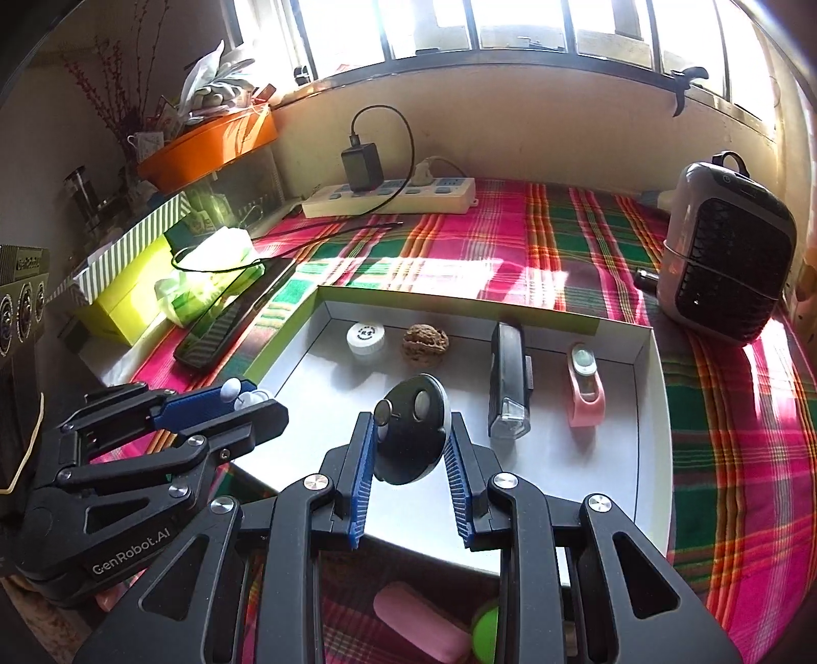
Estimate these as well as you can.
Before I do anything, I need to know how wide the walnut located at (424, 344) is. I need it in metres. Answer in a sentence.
The real-world width of the walnut located at (424, 344) is close to 0.028 meters.

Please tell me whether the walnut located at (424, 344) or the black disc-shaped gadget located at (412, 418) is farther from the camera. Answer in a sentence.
Ranking the walnut located at (424, 344) and the black disc-shaped gadget located at (412, 418) by depth, the farther comes out as the walnut.

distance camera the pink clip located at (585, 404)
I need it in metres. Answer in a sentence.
From the viewpoint of this photo, the pink clip located at (585, 404) is 0.145 meters away.

